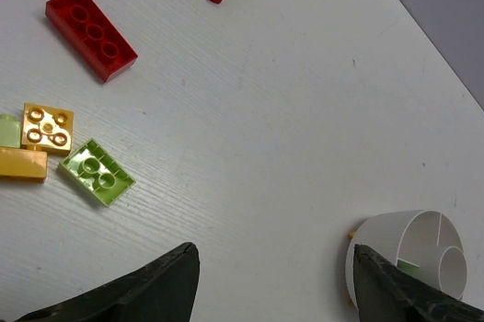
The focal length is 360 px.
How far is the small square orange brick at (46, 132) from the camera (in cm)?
27.8
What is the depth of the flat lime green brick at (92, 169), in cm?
27.3
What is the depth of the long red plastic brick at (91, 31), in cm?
29.6
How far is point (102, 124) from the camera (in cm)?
30.8
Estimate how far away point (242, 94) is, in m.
0.393
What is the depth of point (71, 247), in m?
0.288
